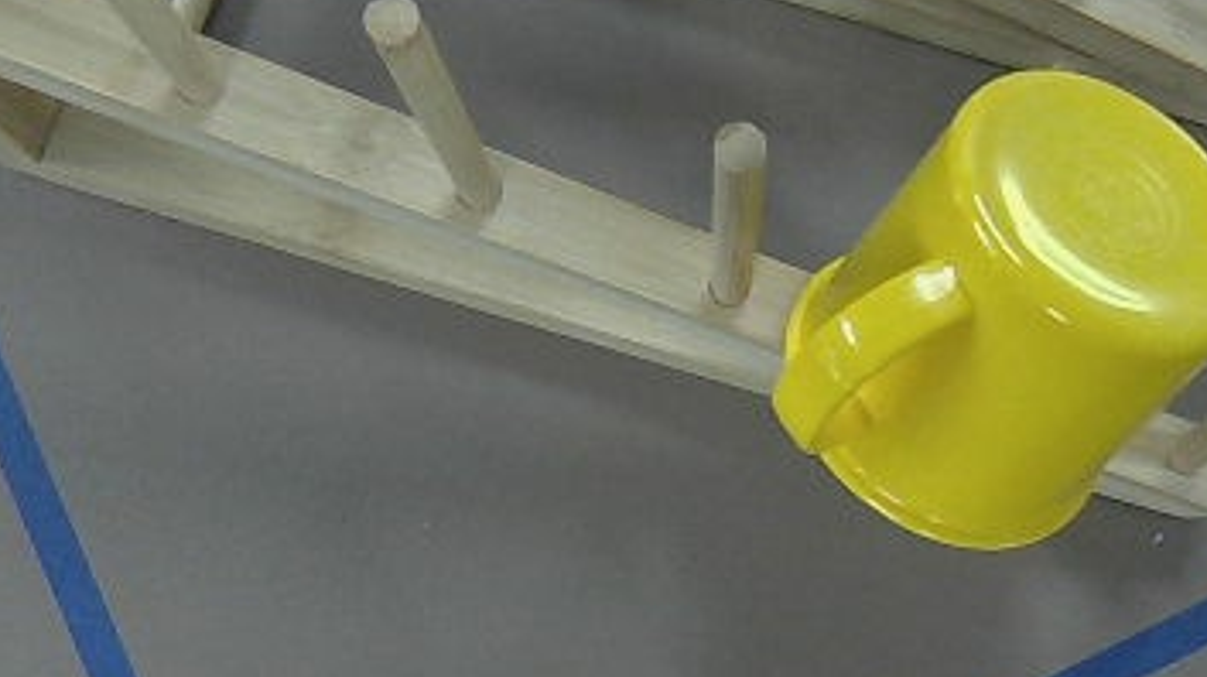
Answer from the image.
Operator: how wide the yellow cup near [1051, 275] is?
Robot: 6.2 cm
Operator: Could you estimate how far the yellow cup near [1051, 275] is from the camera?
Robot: 27.6 cm
